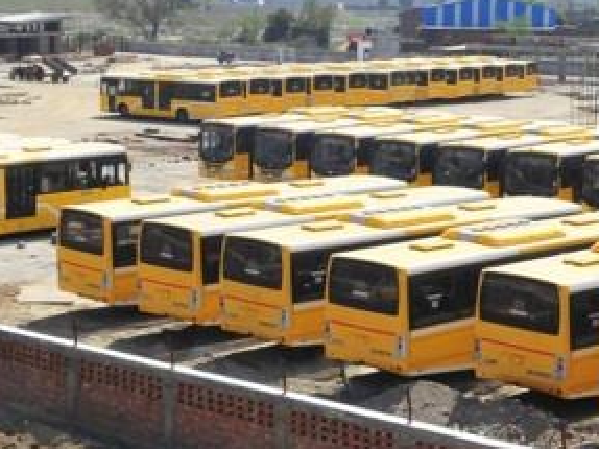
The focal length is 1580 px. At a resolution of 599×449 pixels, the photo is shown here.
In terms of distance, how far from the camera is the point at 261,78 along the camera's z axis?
69307 millimetres

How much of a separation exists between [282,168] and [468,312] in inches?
776

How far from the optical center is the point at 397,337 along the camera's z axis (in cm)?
2311

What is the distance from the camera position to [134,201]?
29.8 meters

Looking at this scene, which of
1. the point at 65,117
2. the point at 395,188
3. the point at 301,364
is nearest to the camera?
the point at 301,364

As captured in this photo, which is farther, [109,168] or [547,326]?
[109,168]

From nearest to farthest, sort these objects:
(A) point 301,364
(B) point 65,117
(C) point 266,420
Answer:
(C) point 266,420 < (A) point 301,364 < (B) point 65,117

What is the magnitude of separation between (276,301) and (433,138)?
16344 millimetres

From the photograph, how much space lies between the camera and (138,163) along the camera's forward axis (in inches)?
2108

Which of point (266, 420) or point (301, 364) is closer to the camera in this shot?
point (266, 420)

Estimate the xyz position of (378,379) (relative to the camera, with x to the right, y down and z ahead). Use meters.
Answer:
(1.22, 2.38, 24.46)

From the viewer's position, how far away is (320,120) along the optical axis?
46.3 m

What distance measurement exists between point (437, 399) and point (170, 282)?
21.7 feet

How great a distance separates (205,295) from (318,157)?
16068 mm

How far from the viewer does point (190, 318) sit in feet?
87.6

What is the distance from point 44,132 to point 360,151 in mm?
25756

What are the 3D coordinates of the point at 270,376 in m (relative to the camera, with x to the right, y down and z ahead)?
(-0.45, 2.38, 24.81)

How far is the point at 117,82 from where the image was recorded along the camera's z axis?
2794 inches

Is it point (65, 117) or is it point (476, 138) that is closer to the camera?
point (476, 138)

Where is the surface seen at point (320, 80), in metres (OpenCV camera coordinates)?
(0.95, -6.53, 71.68)

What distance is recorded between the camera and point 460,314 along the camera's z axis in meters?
23.9

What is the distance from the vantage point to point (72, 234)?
2893 centimetres

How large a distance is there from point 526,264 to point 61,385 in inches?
273
